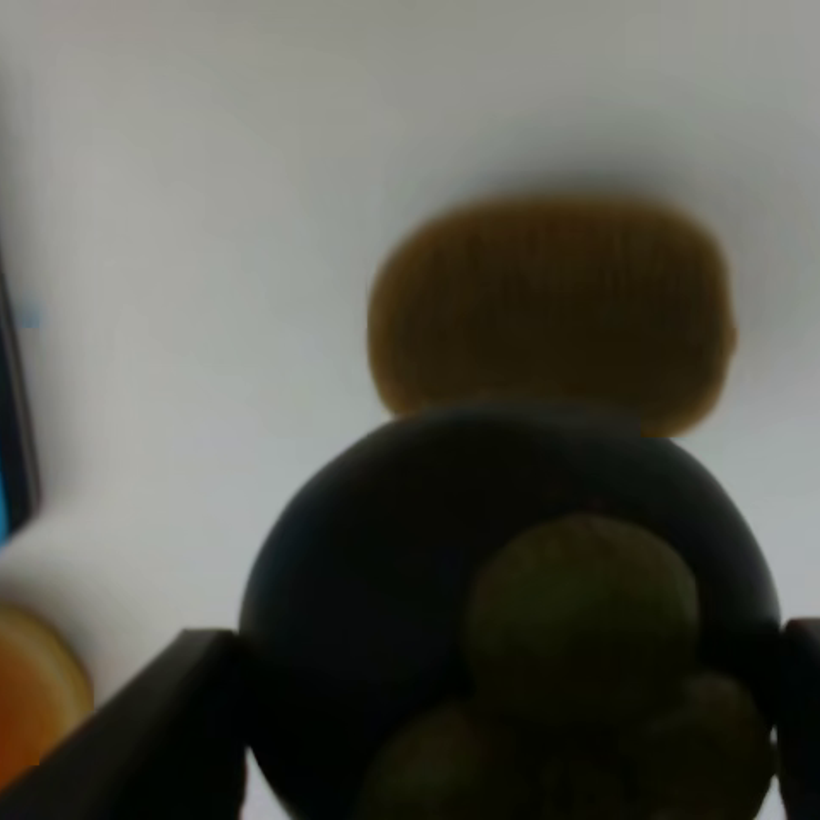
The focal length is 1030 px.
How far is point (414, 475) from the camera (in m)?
0.109
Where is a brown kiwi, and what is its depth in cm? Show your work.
Position in the image: (591, 299)
Opposite edges: (372, 294), (733, 324)
Apparent span = sqrt((733 - 372)^2 + (324 - 294)^2) = 362 px
Actual span: about 7.6 cm
Depth = focal length * actual span / apparent span = 1030 * 7.6 / 362 = 21.6 cm
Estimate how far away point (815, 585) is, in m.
0.262
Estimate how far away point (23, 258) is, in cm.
25.3
